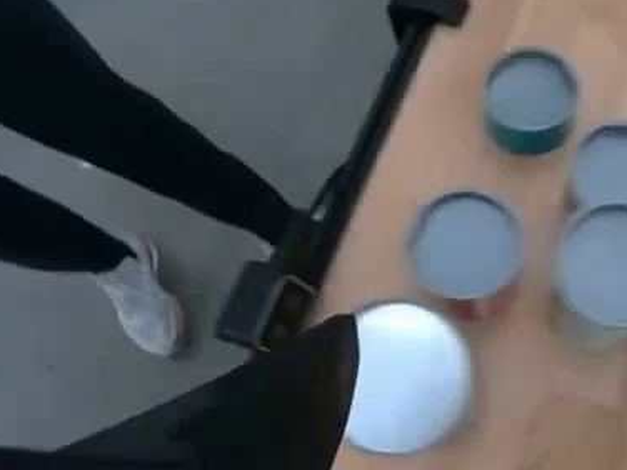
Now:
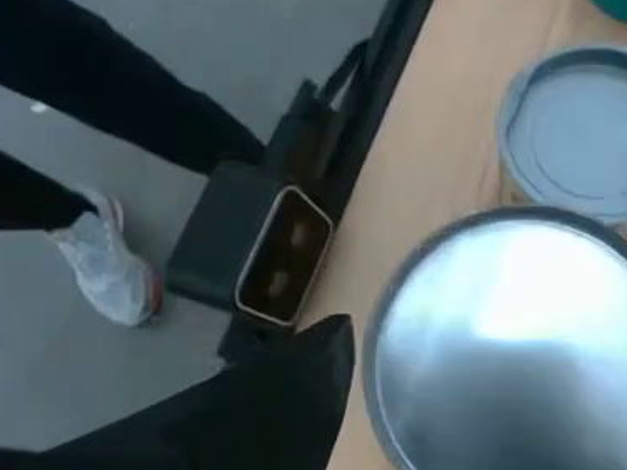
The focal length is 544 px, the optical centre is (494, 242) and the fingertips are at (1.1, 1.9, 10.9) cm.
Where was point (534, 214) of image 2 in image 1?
[406, 303]
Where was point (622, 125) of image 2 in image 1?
[482, 238]
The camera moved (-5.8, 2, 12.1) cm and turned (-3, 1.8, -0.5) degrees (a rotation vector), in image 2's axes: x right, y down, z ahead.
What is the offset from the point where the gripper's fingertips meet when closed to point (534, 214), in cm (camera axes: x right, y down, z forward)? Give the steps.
Match in image 1: (406, 303)
Lens distortion: small
With the camera's turn undone = (406, 303) rotated by (3, -1.8, 0.5) degrees = (388, 274)
Shift in x = 388 - 534 = -146 px
Pixels from centre = 388 - 494 = -106 px
Depth = (focal length * move right - pixels from centre * move ahead) / shift = (544 * (-5.8) - (-106) * 12.1) / (-146) = (-3155.2 - (-1282.6)) / (-146) = -1872.6 / (-146) = 12.8 cm
Right of the camera = (x - centre x) * depth / focal length = (534 - 494) * 12.8 / 544 = 0.9 cm
Down from the camera = (y - centre y) * depth / focal length = (214 - 242) * 12.8 / 544 = -0.7 cm
From the fingertips = (right, down, depth) - fingertips = (0.9, -0.7, 12.8) - (1.1, 1.9, 10.9) = (-0.2, -2.6, 1.9) cm
Is that point where the fingertips would close? no
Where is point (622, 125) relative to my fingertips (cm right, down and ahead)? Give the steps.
Match in image 1: (482, 238)
Lens distortion: small
With the camera's turn undone = (482, 238) rotated by (3, -1.8, 0.5) degrees = (465, 209)
Shift in x = 465 - 622 = -157 px
Pixels from centre = 465 - 494 = -29 px
Depth = (focal length * move right - pixels from centre * move ahead) / shift = (544 * (-5.8) - (-29) * 12.1) / (-157) = (-3155.2 - (-350.9)) / (-157) = -2804.3 / (-157) = 17.9 cm
Right of the camera = (x - centre x) * depth / focal length = (622 - 494) * 17.9 / 544 = 4.2 cm
Down from the camera = (y - centre y) * depth / focal length = (125 - 242) * 17.9 / 544 = -3.8 cm
From the fingertips = (right, down, depth) - fingertips = (4.2, -3.8, 17.9) - (1.1, 1.9, 10.9) = (3.1, -5.7, 7.0) cm
Is that point where the fingertips would close? no
